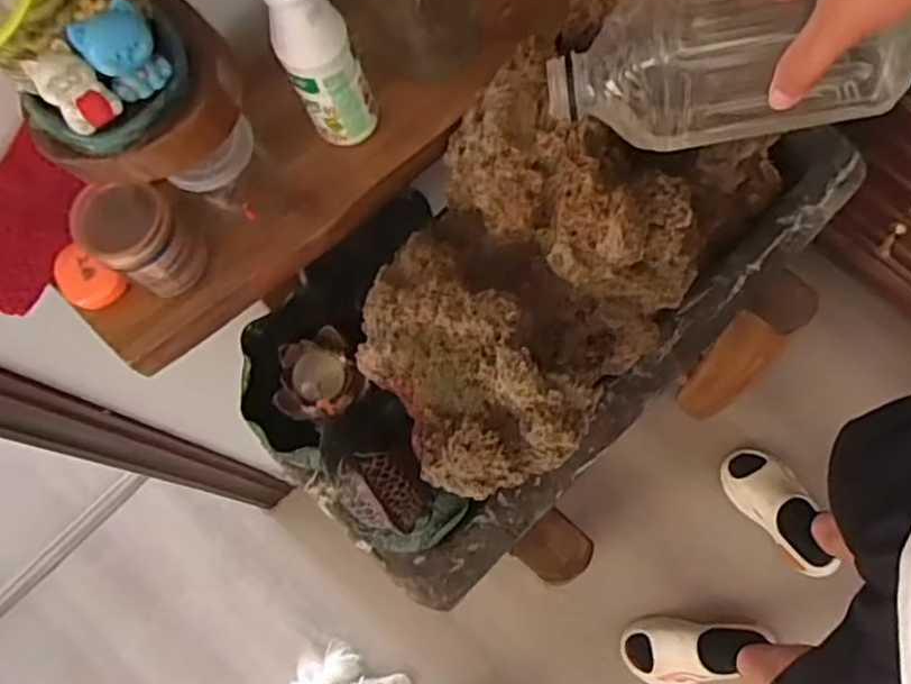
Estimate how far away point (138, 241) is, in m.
0.473
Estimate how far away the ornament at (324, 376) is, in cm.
68.6
